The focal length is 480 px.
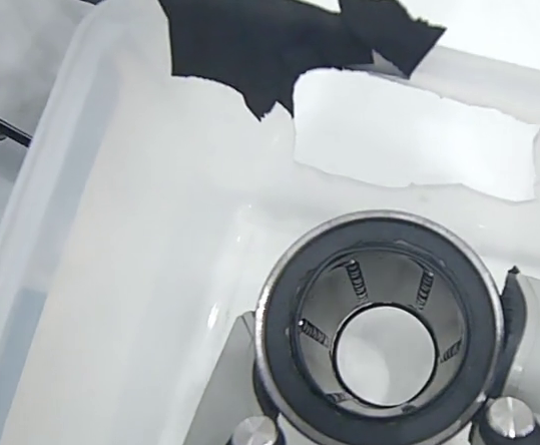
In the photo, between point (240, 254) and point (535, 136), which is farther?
point (240, 254)

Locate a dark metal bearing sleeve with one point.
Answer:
(376, 277)

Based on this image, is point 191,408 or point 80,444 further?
point 191,408

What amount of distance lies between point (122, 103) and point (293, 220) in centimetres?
8.6

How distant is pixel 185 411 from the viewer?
19.4 cm

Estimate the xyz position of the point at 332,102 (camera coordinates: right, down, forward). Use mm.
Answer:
(16, -32, 137)

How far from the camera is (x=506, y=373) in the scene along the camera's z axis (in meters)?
0.089

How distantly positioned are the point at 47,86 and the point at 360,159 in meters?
0.962

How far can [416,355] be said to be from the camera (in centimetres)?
18.2

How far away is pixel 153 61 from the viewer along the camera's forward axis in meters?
0.146

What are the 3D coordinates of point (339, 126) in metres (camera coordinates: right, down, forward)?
(0.019, -0.028, 0.147)

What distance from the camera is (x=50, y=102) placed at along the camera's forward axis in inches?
5.08

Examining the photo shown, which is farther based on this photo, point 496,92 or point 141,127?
point 141,127

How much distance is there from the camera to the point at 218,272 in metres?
0.212

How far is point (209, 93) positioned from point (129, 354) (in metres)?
0.094

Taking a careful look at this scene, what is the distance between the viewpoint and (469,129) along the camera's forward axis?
12.5 centimetres

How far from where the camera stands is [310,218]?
210 mm

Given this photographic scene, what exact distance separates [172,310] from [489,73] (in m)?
0.146
